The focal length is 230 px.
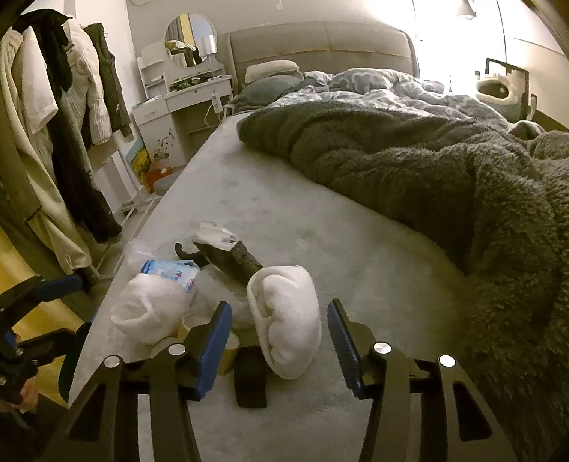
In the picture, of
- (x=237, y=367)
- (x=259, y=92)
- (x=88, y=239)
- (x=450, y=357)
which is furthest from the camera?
(x=259, y=92)

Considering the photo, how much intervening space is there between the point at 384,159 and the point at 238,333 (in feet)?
0.784

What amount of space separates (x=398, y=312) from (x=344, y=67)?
177.5 cm

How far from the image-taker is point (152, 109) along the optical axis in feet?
4.244

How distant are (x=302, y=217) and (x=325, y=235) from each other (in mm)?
45

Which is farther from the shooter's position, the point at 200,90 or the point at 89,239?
the point at 200,90

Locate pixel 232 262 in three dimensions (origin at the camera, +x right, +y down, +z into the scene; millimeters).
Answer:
(-36, 22, 158)

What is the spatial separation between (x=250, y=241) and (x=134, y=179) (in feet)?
4.784

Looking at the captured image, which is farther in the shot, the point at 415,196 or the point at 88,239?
the point at 88,239

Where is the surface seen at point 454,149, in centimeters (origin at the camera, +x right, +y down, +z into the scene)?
(17.4, -8.6, 17.8)

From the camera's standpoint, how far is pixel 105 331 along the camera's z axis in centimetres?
17.8

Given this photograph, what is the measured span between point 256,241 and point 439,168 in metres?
0.210

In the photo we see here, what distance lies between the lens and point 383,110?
1.092ft

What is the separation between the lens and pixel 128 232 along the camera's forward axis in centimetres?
110.1

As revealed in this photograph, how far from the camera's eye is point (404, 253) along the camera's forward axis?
206mm

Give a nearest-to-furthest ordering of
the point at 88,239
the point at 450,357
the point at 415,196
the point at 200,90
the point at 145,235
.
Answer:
the point at 450,357 < the point at 415,196 < the point at 145,235 < the point at 88,239 < the point at 200,90

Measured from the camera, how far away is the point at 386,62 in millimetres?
1308

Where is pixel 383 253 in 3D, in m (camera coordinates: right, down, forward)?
(0.098, 0.021, 0.213)

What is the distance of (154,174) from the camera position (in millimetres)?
1482

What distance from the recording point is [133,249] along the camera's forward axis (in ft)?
0.776

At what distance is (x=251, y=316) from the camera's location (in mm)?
152

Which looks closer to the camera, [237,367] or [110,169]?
[237,367]

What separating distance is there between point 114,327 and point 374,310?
0.260 meters
